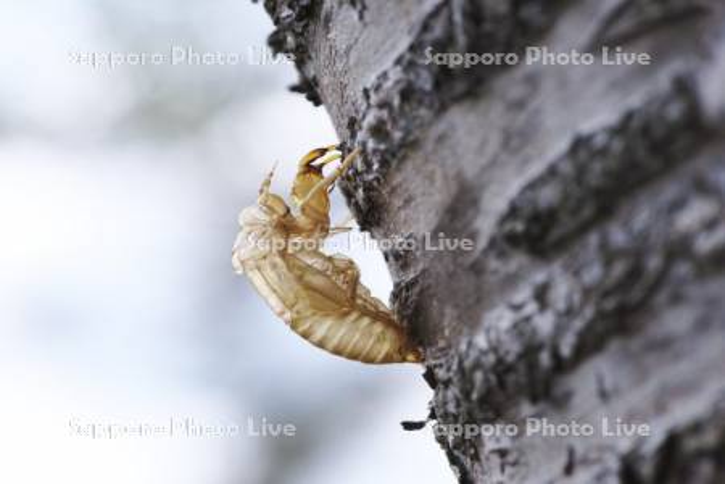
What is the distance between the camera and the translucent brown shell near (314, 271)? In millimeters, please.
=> Depth: 201 mm.
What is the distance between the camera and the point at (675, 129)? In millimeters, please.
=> Depth: 129 mm.
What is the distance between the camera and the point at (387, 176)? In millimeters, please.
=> Depth: 154 mm.
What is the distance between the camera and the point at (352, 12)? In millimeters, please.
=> Depth: 154 mm.
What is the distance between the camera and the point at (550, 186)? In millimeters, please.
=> Depth: 136 mm.
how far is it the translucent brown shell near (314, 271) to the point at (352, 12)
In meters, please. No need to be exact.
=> About 0.05 m.
